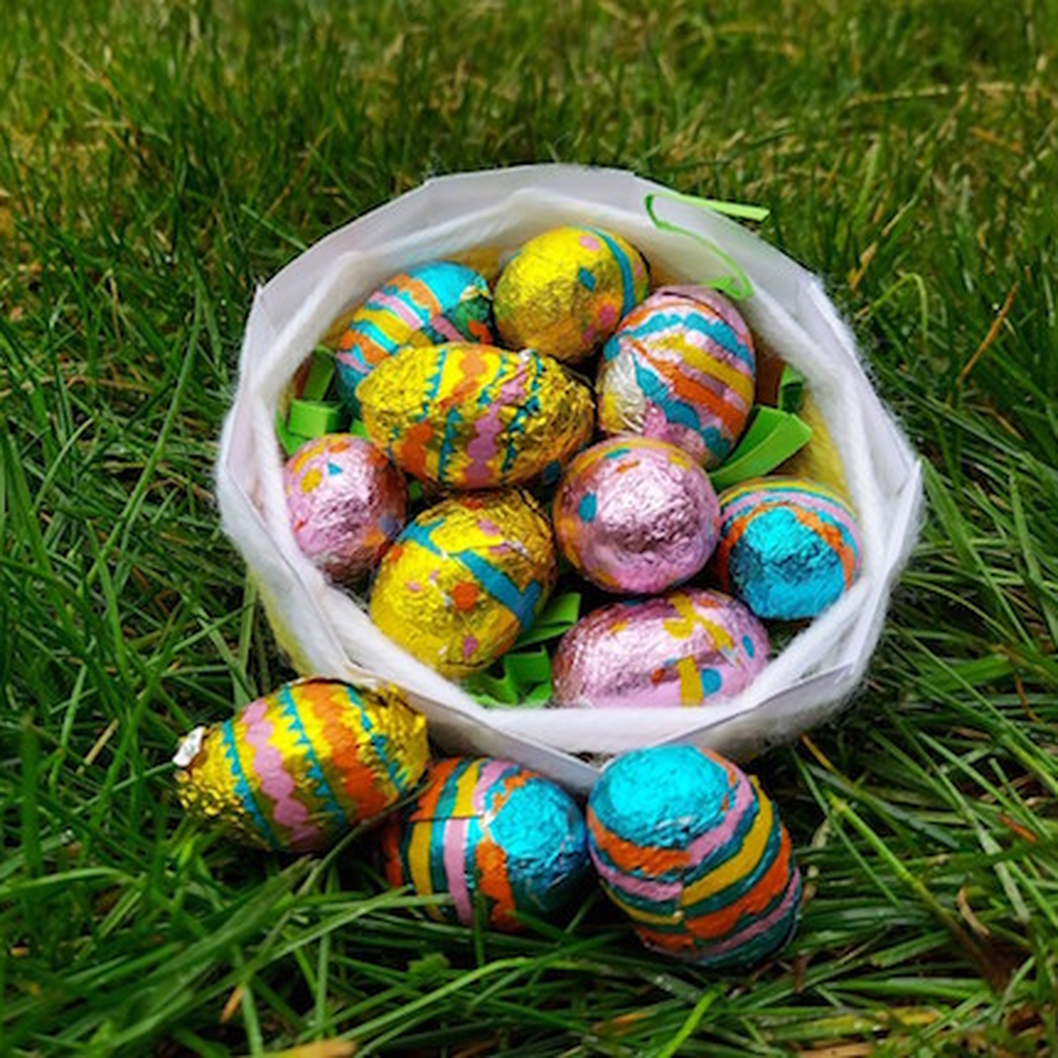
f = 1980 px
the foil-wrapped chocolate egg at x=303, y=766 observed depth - 0.30 m
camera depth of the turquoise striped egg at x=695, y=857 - 0.29 m
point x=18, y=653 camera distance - 0.34 m
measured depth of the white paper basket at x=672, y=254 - 0.37 m
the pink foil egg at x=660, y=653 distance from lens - 0.32 m
